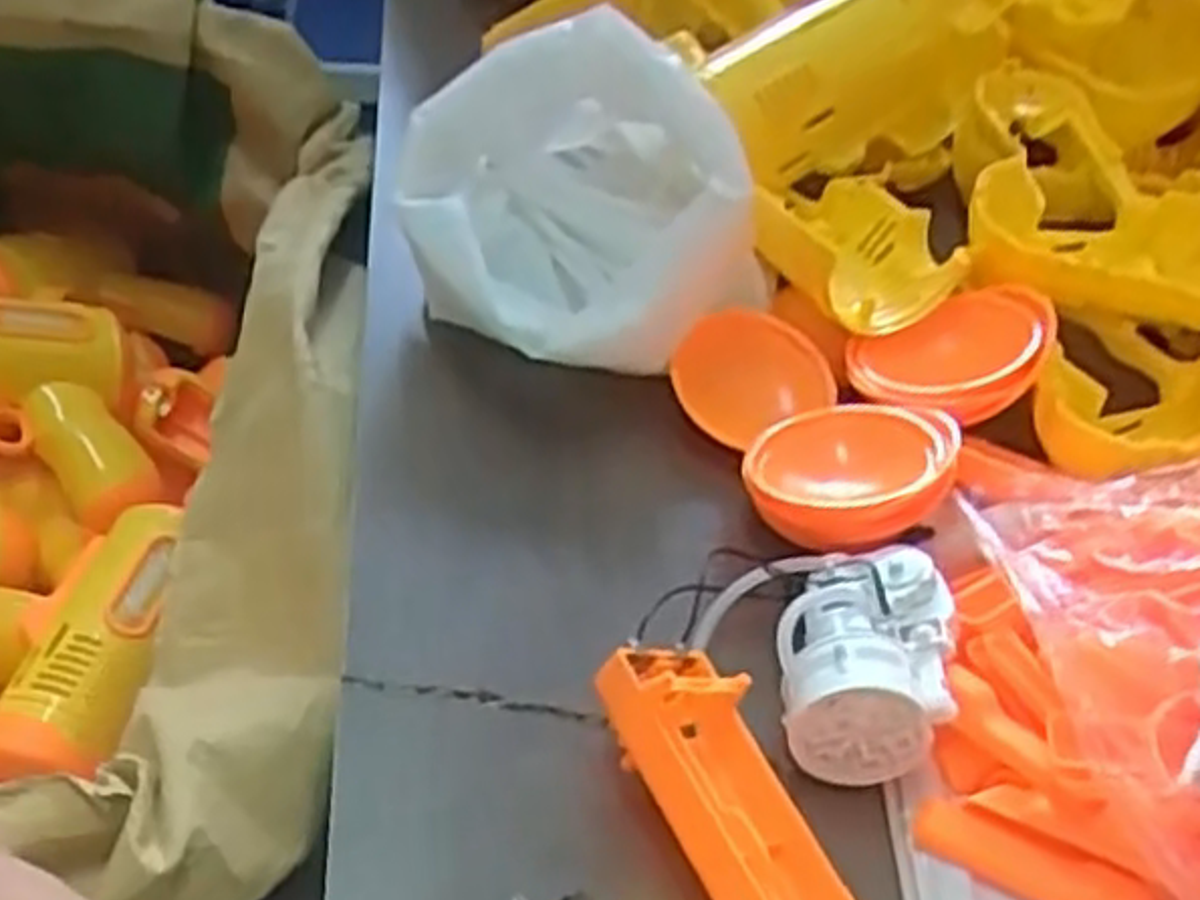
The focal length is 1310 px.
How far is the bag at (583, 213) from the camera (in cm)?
43.8
